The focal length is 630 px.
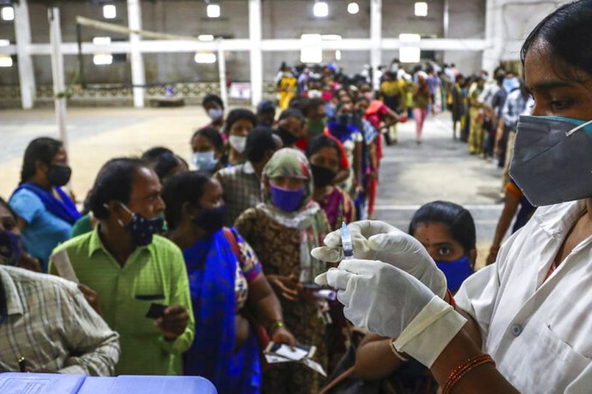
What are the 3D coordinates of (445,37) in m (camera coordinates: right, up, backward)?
(6.27, 6.70, -26.54)

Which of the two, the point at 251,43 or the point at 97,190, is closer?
the point at 97,190

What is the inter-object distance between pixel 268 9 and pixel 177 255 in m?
25.6

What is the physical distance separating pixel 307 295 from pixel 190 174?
0.87 m

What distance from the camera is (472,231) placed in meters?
2.55

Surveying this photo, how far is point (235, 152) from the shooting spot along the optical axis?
5733mm

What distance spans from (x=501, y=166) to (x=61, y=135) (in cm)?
783

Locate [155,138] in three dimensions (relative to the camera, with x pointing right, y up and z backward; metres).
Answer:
(-3.37, 1.40, -15.72)

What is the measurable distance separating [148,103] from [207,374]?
973 inches

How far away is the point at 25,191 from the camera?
13.3ft

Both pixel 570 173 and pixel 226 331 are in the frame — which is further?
pixel 226 331

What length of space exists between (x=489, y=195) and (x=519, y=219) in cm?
469

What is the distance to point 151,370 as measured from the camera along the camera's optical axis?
2.58 meters

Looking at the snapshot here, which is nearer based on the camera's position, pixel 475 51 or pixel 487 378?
pixel 487 378

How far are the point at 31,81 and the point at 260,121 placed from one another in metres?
22.1

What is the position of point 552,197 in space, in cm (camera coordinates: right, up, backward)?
(52, 0, -126)

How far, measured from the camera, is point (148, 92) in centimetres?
2663

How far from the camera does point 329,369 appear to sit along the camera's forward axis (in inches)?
139

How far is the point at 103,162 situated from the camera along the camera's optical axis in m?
11.8

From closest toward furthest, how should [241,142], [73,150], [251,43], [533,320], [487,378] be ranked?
[487,378] < [533,320] < [241,142] < [73,150] < [251,43]

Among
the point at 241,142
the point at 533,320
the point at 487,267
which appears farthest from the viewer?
the point at 241,142

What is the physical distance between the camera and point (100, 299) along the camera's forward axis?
255 centimetres

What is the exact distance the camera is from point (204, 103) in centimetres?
844
